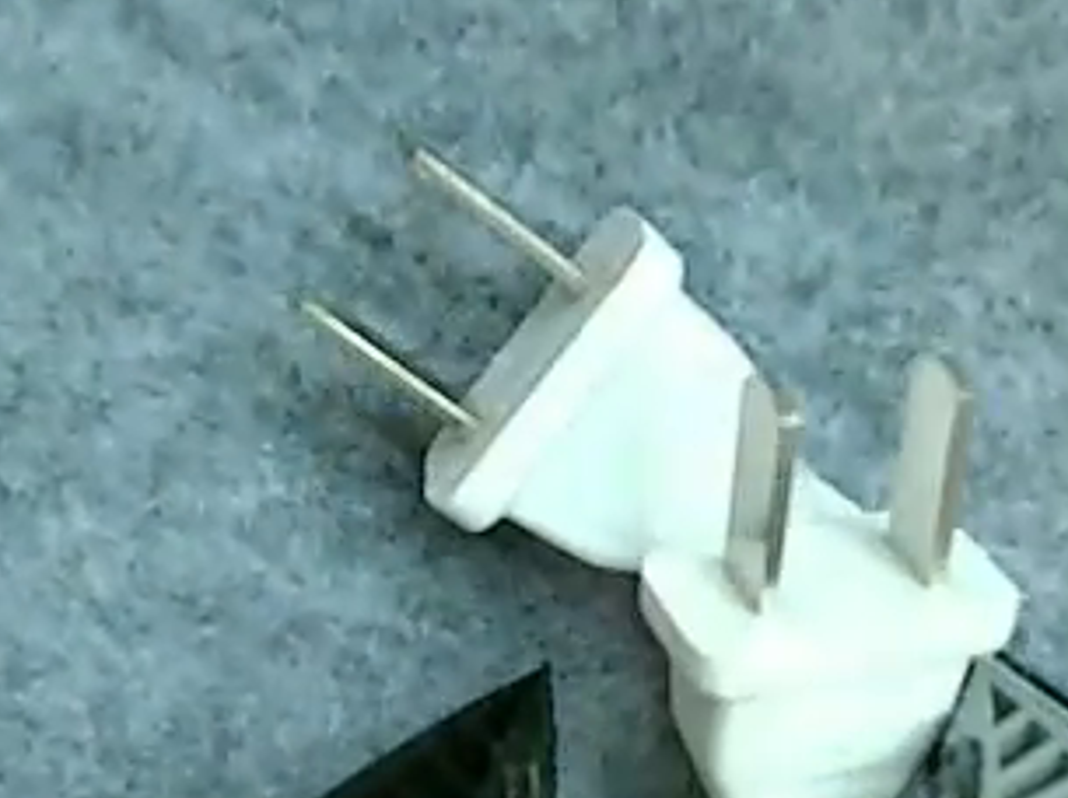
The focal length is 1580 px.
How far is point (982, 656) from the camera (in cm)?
11.9
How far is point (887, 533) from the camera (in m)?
0.117
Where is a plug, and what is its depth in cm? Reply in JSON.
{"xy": [821, 638], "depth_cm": 11.1}
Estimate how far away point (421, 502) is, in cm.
12.3
